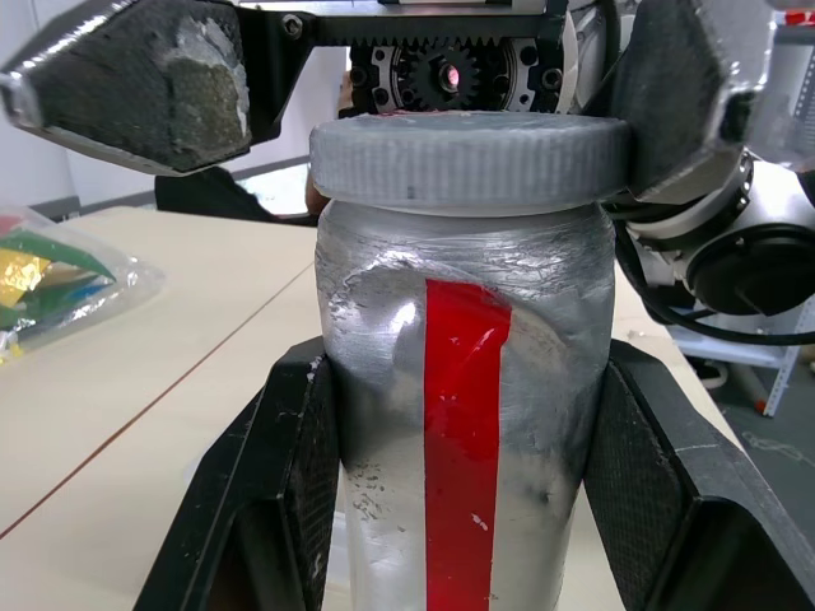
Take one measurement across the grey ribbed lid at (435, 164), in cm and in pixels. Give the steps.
Actual size ≈ 4.4 cm
Opposite edges: (311, 164), (627, 164)
Size in pixels = 627 − 311 = 316 px
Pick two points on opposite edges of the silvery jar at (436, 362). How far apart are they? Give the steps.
Actual size ≈ 4.2 cm
Opposite edges: (333, 362), (605, 362)
Size in pixels = 605 − 333 = 272 px
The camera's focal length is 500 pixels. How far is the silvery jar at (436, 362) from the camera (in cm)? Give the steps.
Depth = focal length × actual size ÷ size in pixels = 500 × 4.2 ÷ 272 = 7.7 cm
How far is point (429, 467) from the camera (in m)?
0.077
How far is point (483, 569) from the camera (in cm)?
8.4
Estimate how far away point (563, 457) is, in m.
0.078
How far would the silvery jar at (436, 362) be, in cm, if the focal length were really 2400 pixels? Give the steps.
Depth = focal length × actual size ÷ size in pixels = 2400 × 4.2 ÷ 272 = 37.1 cm
